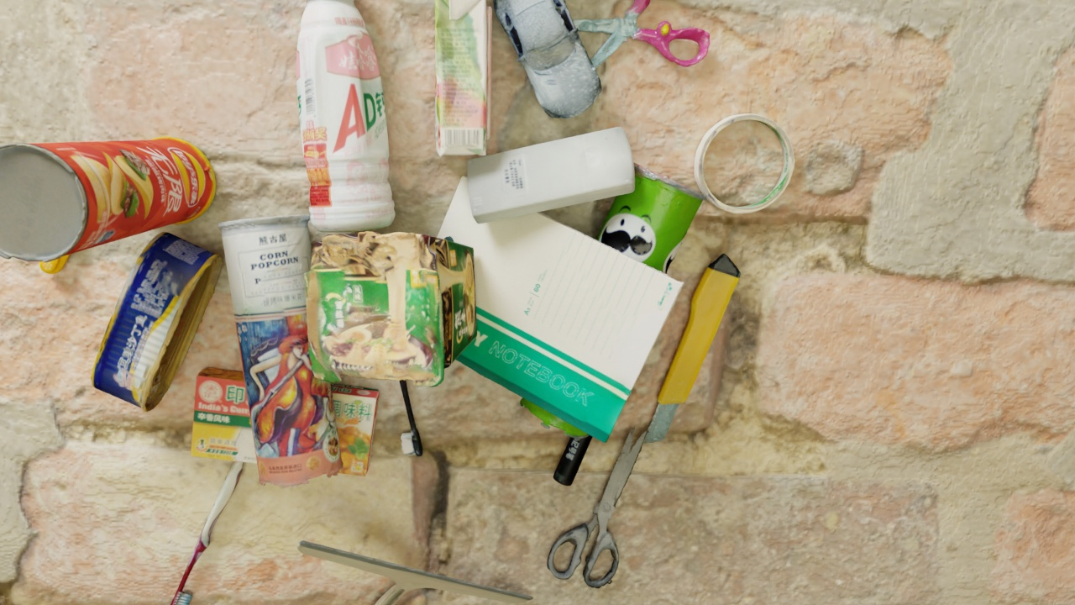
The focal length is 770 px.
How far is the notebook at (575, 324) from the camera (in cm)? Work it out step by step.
Edges: (438, 232), (656, 341)
Actual span parallel to the image plane ~ 20.4 cm
Span in the image = sqrt((656 - 438)**2 + (341 - 232)**2) = 244 px
Depth = focal length * actual span / span in the image = 770 * 20.4 / 244 = 64.4 cm
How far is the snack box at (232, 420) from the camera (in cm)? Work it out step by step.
Edges: (193, 410), (372, 434)
Actual span parallel to the image plane ~ 16.2 cm
Span in the image = sqrt((372 - 193)**2 + (434 - 410)**2) = 181 px
Depth = focal length * actual span / span in the image = 770 * 16.2 / 181 = 68.9 cm
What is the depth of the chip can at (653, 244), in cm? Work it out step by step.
Edges: (669, 179), (546, 424)
Actual span parallel to the image plane ~ 23.7 cm
Span in the image = sqrt((669 - 546)**2 + (424 - 179)**2) = 274 px
Depth = focal length * actual span / span in the image = 770 * 23.7 / 274 = 66.6 cm
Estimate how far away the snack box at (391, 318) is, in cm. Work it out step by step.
Edges: (306, 308), (475, 308)
Actual span parallel to the image plane ~ 13.6 cm
Span in the image = 475 - 306 = 169 px
Depth = focal length * actual span / span in the image = 770 * 13.6 / 169 = 62.0 cm
